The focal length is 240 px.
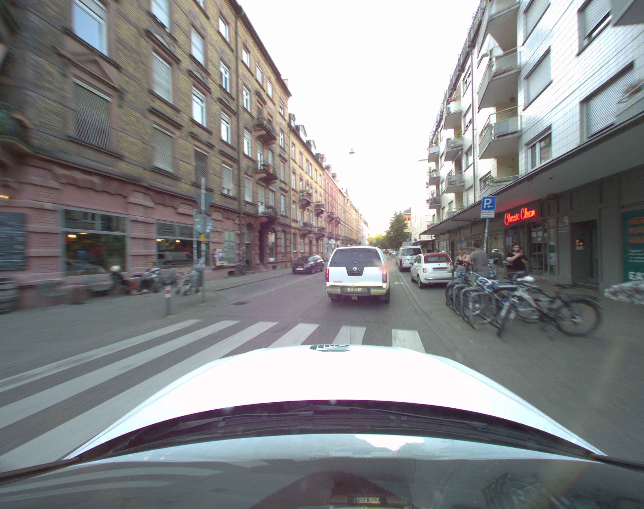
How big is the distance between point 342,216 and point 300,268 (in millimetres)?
41510

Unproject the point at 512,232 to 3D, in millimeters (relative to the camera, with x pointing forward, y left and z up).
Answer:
(12939, -9991, 1118)

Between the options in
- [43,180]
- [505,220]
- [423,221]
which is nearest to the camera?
[43,180]

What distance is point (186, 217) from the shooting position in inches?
498

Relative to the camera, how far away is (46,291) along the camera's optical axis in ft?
23.4

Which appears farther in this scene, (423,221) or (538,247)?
(423,221)

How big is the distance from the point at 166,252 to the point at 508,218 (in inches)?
755

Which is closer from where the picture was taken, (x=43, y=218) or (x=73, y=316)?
(x=73, y=316)

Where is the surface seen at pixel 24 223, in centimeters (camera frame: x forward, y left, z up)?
(689, 864, 84)

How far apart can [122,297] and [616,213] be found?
1578 centimetres

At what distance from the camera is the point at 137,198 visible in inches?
393

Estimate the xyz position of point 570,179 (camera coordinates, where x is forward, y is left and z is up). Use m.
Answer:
(7.43, -7.51, 2.25)

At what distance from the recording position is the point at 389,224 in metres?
67.2

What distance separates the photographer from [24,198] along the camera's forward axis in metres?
6.94

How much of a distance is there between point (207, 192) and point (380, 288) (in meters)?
6.35

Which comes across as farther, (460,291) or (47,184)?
(47,184)

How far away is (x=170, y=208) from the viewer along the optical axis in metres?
11.7

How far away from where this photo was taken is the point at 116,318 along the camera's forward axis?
6.09 meters

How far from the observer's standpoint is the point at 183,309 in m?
7.20

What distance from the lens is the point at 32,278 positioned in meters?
7.01

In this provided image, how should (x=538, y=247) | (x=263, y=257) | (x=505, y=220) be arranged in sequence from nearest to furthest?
(x=538, y=247) < (x=505, y=220) < (x=263, y=257)

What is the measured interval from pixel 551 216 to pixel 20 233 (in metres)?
17.6

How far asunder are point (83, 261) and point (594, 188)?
64.0ft
